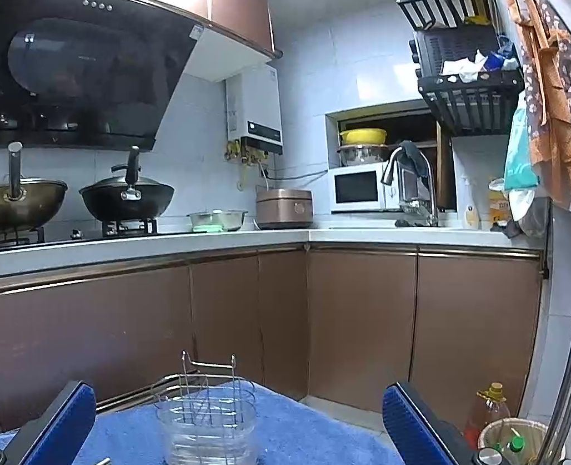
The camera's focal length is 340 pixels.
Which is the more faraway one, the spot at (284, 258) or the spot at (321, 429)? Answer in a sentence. Between the spot at (284, 258) and the spot at (321, 429), the object deeper in the scene is the spot at (284, 258).
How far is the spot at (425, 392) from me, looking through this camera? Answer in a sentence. The z-distance from the camera to the spot at (425, 392) is 106.8 cm.
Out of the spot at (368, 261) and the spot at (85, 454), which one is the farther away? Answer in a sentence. Depth comparison of the spot at (368, 261) and the spot at (85, 454): the farther is the spot at (368, 261).
